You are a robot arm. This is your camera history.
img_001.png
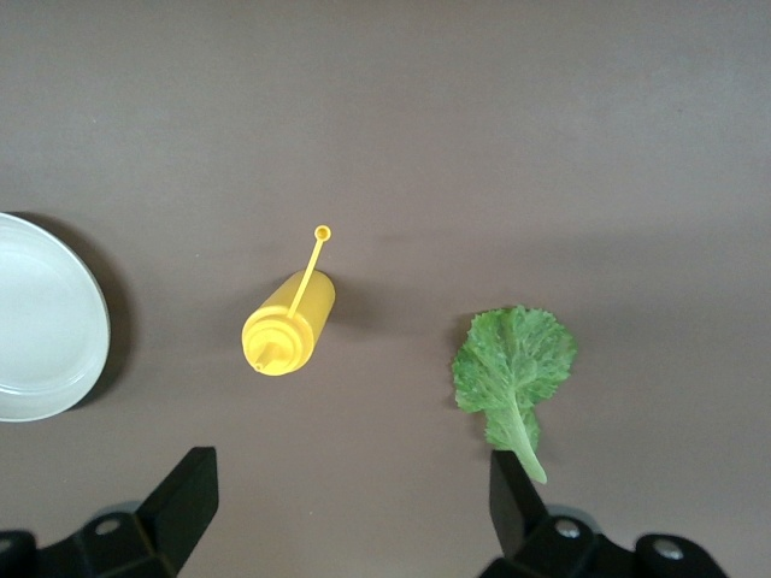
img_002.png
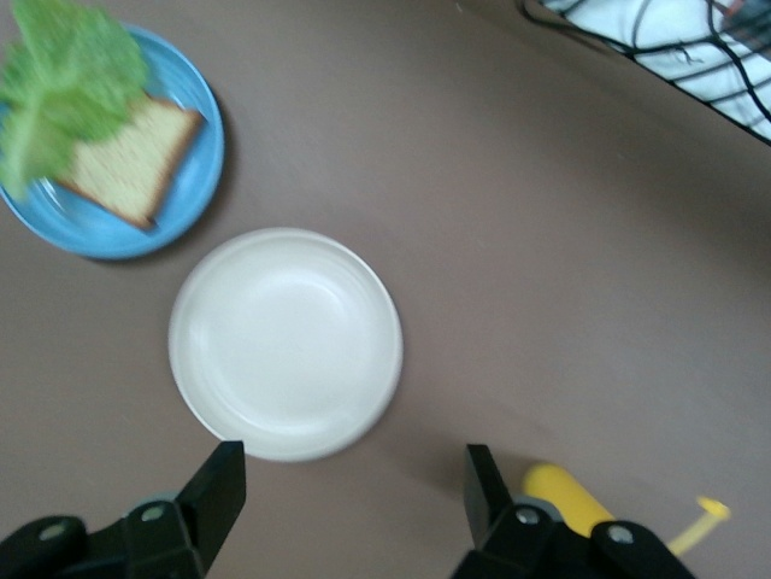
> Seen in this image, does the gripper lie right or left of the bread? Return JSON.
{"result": "right"}
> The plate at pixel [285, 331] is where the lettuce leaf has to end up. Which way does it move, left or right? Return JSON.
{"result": "right"}
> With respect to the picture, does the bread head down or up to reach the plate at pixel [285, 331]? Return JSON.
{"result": "down"}
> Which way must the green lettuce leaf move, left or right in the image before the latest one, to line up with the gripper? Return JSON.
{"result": "left"}
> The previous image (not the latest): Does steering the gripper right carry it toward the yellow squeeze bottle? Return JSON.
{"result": false}
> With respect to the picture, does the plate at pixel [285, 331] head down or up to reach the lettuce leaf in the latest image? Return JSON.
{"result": "up"}
